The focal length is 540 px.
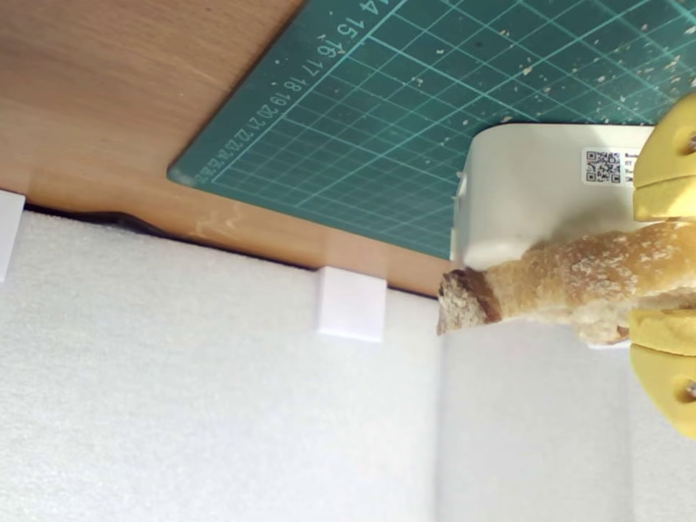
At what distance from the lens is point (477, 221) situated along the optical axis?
0.240 m

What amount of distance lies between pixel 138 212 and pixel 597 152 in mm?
325

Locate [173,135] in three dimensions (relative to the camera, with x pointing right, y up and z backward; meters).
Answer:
(-0.093, 0.067, -0.288)

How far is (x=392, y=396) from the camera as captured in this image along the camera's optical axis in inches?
21.67

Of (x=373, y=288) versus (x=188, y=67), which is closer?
(x=188, y=67)

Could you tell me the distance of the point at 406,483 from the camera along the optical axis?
0.543 metres

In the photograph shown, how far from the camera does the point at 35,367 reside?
0.387m

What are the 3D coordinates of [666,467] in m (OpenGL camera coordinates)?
(0.228, -0.148, -0.385)

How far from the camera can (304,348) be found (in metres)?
0.505

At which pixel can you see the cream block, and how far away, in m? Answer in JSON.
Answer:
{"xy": [524, 196], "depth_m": 0.230}

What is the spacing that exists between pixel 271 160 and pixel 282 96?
0.064m

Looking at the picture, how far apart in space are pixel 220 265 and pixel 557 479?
0.343 meters

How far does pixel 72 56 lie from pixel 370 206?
18.7 centimetres

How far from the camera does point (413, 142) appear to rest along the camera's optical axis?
266 millimetres

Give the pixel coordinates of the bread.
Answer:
(605, 278)

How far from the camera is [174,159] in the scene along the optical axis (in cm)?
31.7

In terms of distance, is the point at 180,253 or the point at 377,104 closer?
the point at 377,104

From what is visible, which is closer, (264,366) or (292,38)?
(292,38)

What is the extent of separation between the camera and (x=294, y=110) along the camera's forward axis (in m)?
0.247
